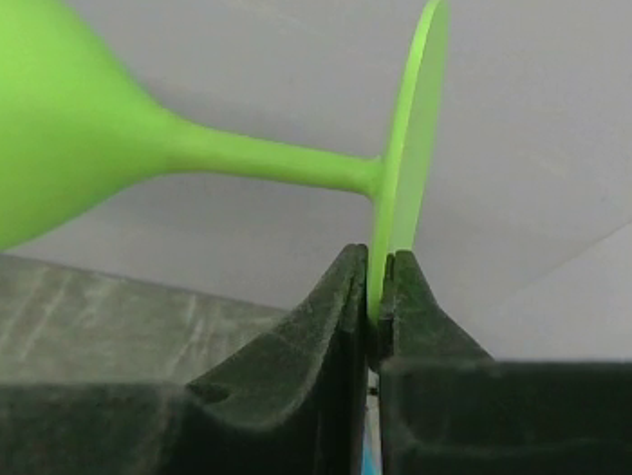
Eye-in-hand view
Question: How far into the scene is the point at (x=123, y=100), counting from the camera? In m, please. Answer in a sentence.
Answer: The depth of the point at (x=123, y=100) is 0.15 meters.

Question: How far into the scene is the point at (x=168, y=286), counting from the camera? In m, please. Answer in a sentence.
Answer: The depth of the point at (x=168, y=286) is 0.60 meters.

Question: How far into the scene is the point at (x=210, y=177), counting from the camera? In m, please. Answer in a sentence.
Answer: The depth of the point at (x=210, y=177) is 0.47 meters.

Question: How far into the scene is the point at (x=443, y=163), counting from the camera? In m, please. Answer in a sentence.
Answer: The depth of the point at (x=443, y=163) is 0.46 meters.

